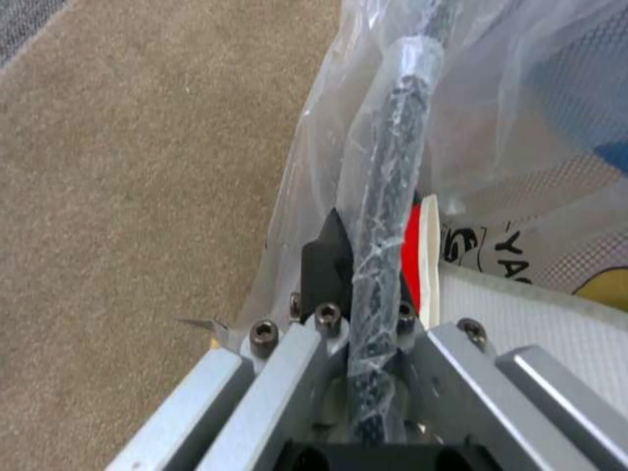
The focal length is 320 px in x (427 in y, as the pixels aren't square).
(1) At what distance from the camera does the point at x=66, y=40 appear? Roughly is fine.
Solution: Roughly 14 inches from the viewpoint.
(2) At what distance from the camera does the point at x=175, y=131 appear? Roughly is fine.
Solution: Roughly 14 inches from the viewpoint.
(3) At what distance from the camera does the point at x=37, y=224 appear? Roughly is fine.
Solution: Roughly 12 inches from the viewpoint.
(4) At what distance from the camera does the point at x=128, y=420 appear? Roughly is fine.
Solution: Roughly 12 inches from the viewpoint.
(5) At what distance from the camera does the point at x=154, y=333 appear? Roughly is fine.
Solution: Roughly 12 inches from the viewpoint.
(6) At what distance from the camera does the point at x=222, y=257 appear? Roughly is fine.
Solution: Roughly 13 inches from the viewpoint.
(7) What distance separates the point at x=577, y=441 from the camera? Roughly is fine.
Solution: About 3 inches.
